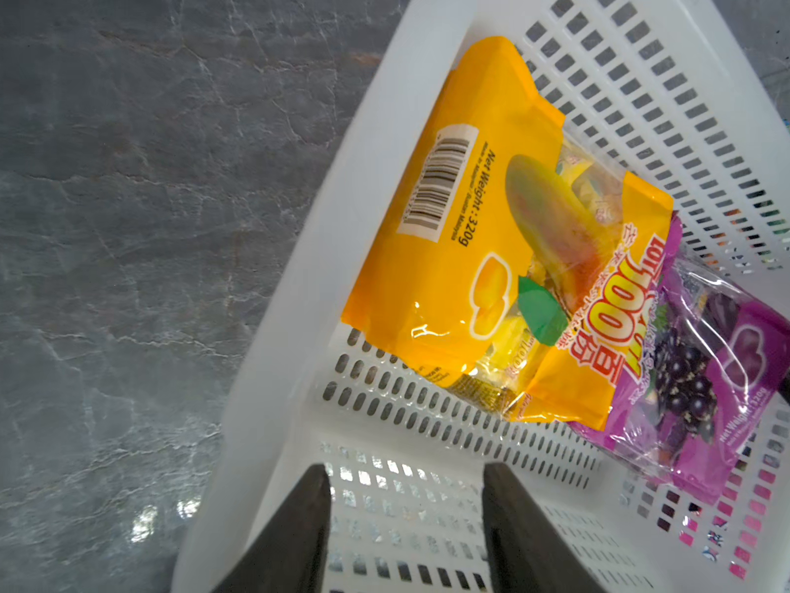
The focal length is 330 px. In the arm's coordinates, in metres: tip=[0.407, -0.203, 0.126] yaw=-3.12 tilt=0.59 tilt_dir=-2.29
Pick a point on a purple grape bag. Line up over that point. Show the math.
Purple grape bag: pixel (722, 347)
Where the gripper would land: (325, 377)
Gap right in the picture ≈ 0.223 m
Gap up in the picture ≈ 0.013 m
Picture right, in the arm's axes = (cos(yaw), sin(yaw)) = (cos(-3.12), sin(-3.12)) = (-1.000, -0.022)
Picture up, in the arm's axes = (-sin(yaw), cos(yaw)) = (0.022, -1.000)
Move = gap right × picture right + gap up × picture up = 0.223 × (-1.000, -0.022) + 0.013 × (0.022, -1.000) = (-0.223, -0.018) m
Goal = tip + move = (0.407, -0.203) + (-0.223, -0.018) = (0.184, -0.221) m
Distance to move = √((-0.223)² + (-0.018)²) = 0.224 m
Lined up before moving (within 0.02 m)? 0.224 ≥ 0.02, so no
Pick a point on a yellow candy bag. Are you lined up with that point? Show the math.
Yellow candy bag: pixel (515, 229)
Where the gripper would land: (325, 377)
Gap right in the picture ≈ 0.070 m
Gap up in the picture ≈ 0.075 m
Picture right, in the arm's axes = (cos(yaw), sin(yaw)) = (cos(-3.12), sin(-3.12)) = (-1.000, -0.022)
Picture up, in the arm's axes = (-sin(yaw), cos(yaw)) = (0.022, -1.000)
Move = gap right × picture right + gap up × picture up = 0.070 × (-1.000, -0.022) + 0.075 × (0.022, -1.000) = (-0.068, -0.077) m
Goal = tip + move = (0.407, -0.203) + (-0.068, -0.077) = (0.339, -0.280) m
Distance to move = √((-0.068)² + (-0.077)²) = 0.103 m
Lined up (within 0.02 m)? 0.103 ≥ 0.02, so no
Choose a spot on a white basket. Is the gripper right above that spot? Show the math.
White basket: pixel (643, 70)
Where the gripper would land: (325, 377)
Gap right in the picture ≈ 0.131 m
Gap up in the picture ≈ 0.144 m
Picture right, in the arm's axes = (cos(yaw), sin(yaw)) = (cos(-3.12), sin(-3.12)) = (-1.000, -0.022)
Picture up, in the arm's axes = (-sin(yaw), cos(yaw)) = (0.022, -1.000)
Move = gap right × picture right + gap up × picture up = 0.131 × (-1.000, -0.022) + 0.144 × (0.022, -1.000) = (-0.128, -0.147) m
Goal = tip + move = (0.407, -0.203) + (-0.128, -0.147) = (0.279, -0.350) m
Distance to move = √((-0.128)² + (-0.147)²) = 0.195 m
Lined up (within 0.02 m)? 0.195 ≥ 0.02, so no
